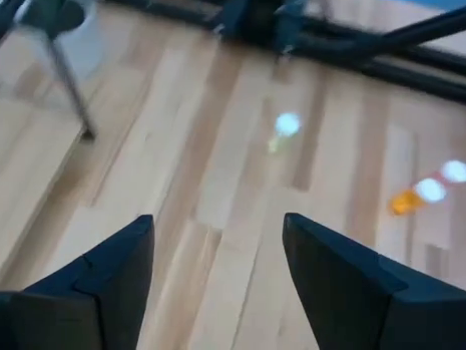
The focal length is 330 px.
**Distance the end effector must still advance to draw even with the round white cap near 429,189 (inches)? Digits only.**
8.9

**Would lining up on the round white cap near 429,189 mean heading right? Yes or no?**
Yes.

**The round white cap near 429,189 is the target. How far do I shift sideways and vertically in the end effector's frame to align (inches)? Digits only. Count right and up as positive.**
(9.9, -3.2)

